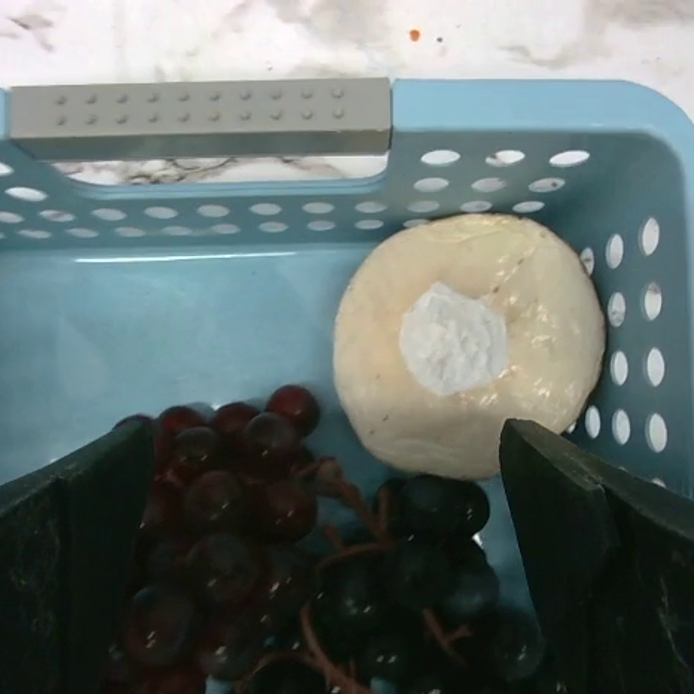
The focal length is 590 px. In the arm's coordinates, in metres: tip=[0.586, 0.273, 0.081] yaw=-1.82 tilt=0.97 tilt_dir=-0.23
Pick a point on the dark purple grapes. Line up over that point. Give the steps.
Dark purple grapes: at (261, 551)
Spot straight below the gripper: (334, 427)
Gap right in the image ~ -0.017 m
Gap up in the image ~ -0.031 m
Image right, in the arm's axes = (cos(yaw), sin(yaw)) = (cos(-1.82), sin(-1.82)) = (-0.247, -0.969)
Image up, in the arm's axes = (-sin(yaw), cos(yaw)) = (0.969, -0.247)
Move = gap right * image right + gap up * image up = -0.017 * (-0.247, -0.969) + (-0.031) * (0.969, -0.247) = (-0.026, 0.024) m
New position = tip + move = (0.586, 0.273) + (-0.026, 0.024) = (0.560, 0.297) m
Distance to move = sqrt((-0.026)**2 + 0.024**2) = 0.035 m
Lined up before moving (within 0.02 m)? 0.035 >= 0.02, so no
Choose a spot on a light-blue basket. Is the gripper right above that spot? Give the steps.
Light-blue basket: at (542, 104)
Spot straight below the gripper: (334, 427)
Gap right in the image ~ 0.047 m
Gap up in the image ~ 0.067 m
Image right, in the arm's axes = (cos(yaw), sin(yaw)) = (cos(-1.82), sin(-1.82)) = (-0.247, -0.969)
Image up, in the arm's axes = (-sin(yaw), cos(yaw)) = (0.969, -0.247)
Move = gap right * image right + gap up * image up = 0.047 * (-0.247, -0.969) + 0.067 * (0.969, -0.247) = (0.053, -0.062) m
New position = tip + move = (0.586, 0.273) + (0.053, -0.062) = (0.639, 0.211) m
Distance to move = sqrt(0.053**2 + (-0.062)**2) = 0.082 m
Lined up (within 0.02 m)? 0.082 >= 0.02, so no
